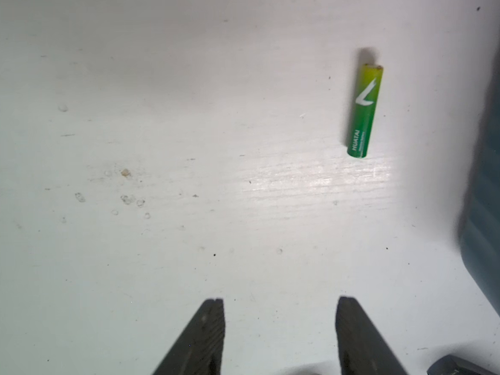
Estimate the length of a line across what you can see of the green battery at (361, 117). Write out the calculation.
True size: about 4.3 cm
Edges: (353, 157), (372, 64)
Apparent size = sqrt((372 - 353)^2 + (157 - 64)^2) = 95 px
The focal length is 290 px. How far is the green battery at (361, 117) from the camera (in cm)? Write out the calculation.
Distance = focal length * true size / apparent size = 290 * 4.3 / 95 = 13.1 cm
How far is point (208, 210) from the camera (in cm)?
15.8
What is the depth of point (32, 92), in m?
0.122
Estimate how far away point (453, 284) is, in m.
0.214
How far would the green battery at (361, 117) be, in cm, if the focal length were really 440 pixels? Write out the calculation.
Distance = focal length * true size / apparent size = 440 * 4.3 / 95 = 19.9 cm
